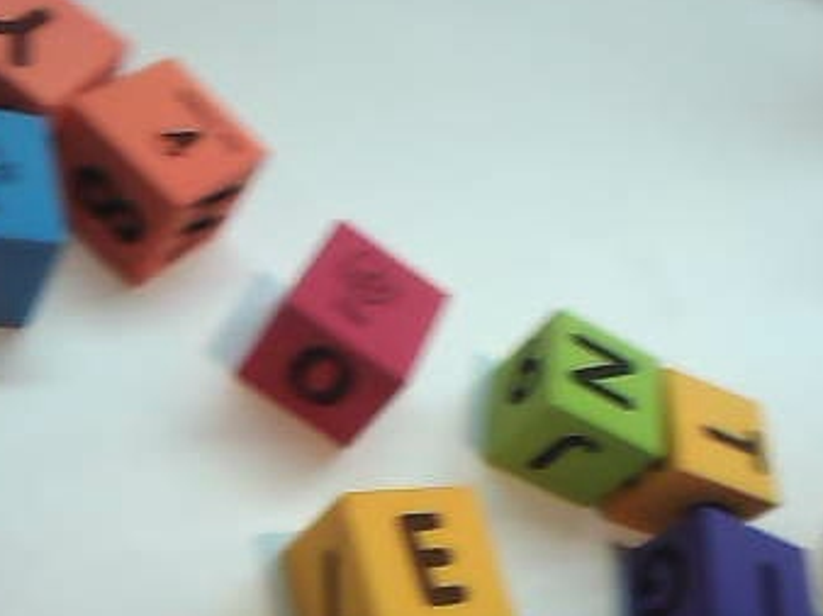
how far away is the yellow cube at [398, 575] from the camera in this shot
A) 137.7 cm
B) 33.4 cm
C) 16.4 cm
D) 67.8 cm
B
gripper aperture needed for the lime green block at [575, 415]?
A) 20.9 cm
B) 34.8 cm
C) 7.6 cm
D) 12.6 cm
C
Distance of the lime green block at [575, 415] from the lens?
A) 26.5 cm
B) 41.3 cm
B
